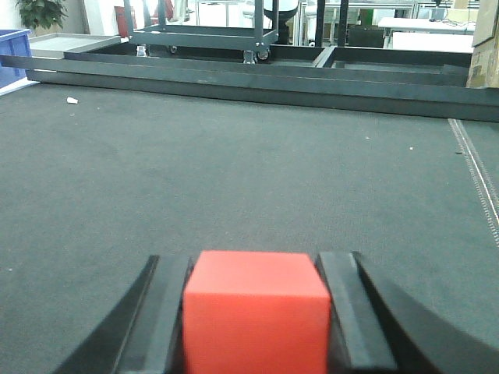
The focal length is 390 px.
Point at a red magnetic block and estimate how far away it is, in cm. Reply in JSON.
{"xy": [257, 307], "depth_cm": 8.8}
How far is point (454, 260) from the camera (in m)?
0.49
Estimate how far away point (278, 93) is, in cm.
105.2
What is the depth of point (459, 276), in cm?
45.8
